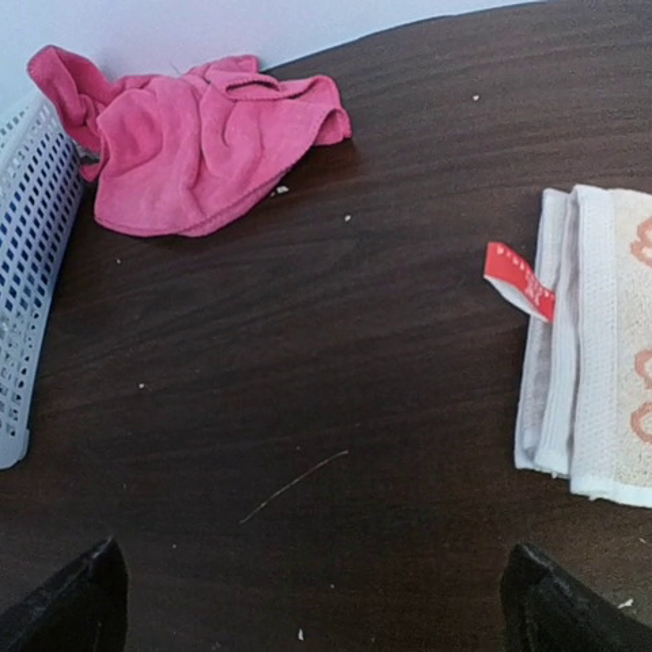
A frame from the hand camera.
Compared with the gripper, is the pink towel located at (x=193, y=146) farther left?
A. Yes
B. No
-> A
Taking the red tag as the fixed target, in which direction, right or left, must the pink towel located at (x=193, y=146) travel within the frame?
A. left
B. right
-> B
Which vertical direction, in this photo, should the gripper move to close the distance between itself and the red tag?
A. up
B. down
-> A
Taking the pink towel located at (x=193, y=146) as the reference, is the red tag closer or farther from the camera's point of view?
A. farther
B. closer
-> B
